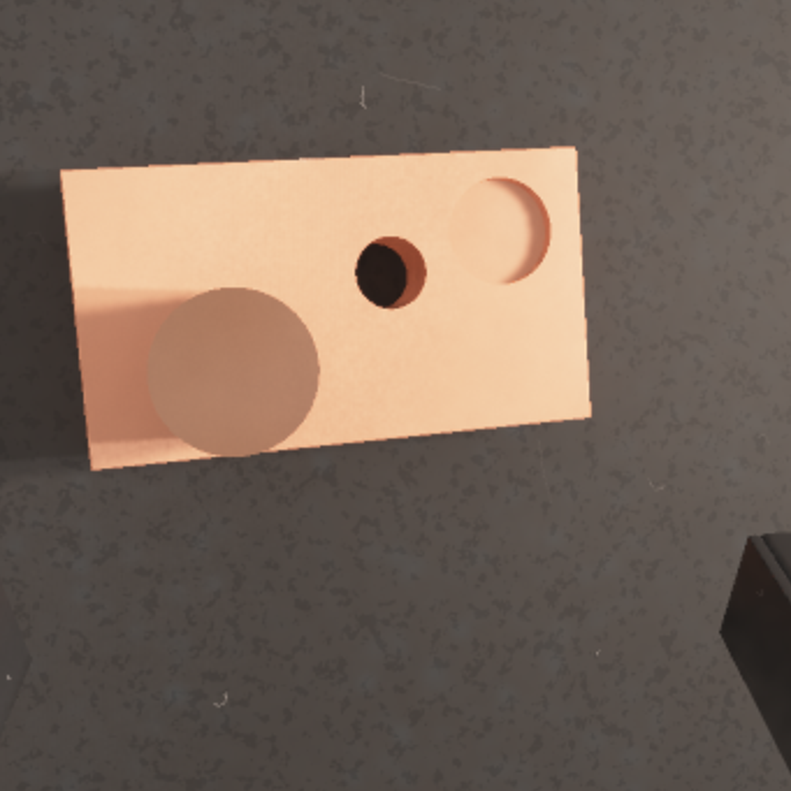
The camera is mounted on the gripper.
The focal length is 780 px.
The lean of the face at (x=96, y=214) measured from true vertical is 90 degrees.
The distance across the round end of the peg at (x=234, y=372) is 41 millimetres.
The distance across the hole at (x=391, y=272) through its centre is 21 millimetres.
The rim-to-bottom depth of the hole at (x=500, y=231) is 5 millimetres.
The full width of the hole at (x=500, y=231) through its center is 31 millimetres.
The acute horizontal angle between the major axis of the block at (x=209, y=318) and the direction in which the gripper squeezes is 2 degrees.
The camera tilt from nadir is 13 degrees.
